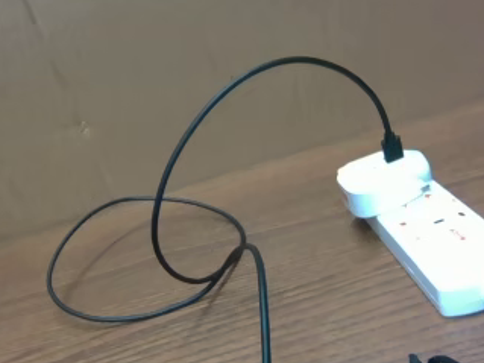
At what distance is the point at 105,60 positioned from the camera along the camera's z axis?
568mm

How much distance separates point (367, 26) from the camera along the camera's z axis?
573mm

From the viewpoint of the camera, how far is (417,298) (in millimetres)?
353

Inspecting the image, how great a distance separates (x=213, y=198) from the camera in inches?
22.98

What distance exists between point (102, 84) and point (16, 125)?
126 millimetres

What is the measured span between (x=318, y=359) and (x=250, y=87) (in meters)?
0.352

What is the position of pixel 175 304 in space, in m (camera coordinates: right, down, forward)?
(-0.058, 0.106, 0.418)

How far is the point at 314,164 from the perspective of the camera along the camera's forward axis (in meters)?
0.585

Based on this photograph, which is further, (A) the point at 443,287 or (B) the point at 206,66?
(B) the point at 206,66

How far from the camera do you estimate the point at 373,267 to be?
394mm

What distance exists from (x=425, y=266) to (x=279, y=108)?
0.309 m

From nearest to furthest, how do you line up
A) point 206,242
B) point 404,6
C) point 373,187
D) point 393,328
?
point 393,328, point 373,187, point 206,242, point 404,6

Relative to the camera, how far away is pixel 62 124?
1.959ft

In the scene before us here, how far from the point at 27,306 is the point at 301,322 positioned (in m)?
0.291

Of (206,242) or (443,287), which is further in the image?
(206,242)

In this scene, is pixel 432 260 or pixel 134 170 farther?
pixel 134 170

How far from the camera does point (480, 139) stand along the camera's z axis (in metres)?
0.531

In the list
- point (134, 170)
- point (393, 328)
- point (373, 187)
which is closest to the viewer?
point (393, 328)

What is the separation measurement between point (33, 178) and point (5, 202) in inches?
2.31

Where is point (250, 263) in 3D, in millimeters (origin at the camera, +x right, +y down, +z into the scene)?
(7, 74, 445)

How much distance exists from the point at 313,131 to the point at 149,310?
31.2 cm

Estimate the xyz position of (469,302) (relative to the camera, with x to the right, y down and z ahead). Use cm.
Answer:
(14.2, 7.7, 32.6)

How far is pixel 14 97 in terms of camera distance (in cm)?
57.9
